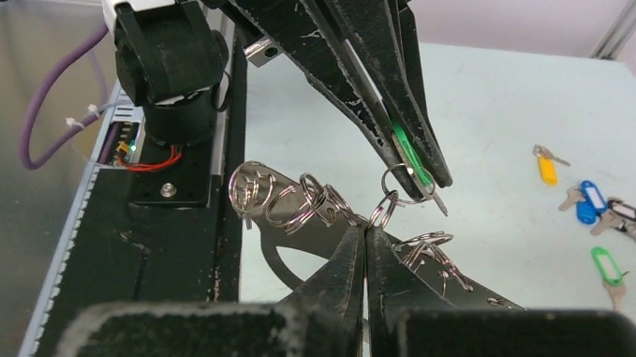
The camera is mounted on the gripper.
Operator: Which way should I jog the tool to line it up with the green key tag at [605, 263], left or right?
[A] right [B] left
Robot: [A]
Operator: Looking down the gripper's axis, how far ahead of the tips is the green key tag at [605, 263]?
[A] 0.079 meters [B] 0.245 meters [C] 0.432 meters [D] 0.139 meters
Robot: [D]
